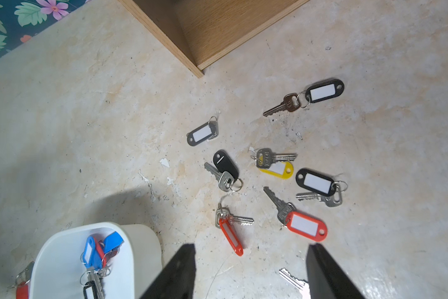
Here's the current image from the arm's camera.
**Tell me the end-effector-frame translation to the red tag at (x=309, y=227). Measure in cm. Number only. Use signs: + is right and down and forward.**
[7.5, 11.3, 11.6]

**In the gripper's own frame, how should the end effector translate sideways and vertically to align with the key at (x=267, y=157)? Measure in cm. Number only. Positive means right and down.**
[2.9, 6.1]

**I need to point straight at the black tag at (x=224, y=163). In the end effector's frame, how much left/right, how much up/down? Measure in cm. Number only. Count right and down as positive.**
[-3.1, 7.6]

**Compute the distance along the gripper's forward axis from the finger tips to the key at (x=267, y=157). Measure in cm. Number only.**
17.8

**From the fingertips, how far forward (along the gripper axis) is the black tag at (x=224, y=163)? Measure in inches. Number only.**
7.4

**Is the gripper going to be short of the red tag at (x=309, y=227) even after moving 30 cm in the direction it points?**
Nope

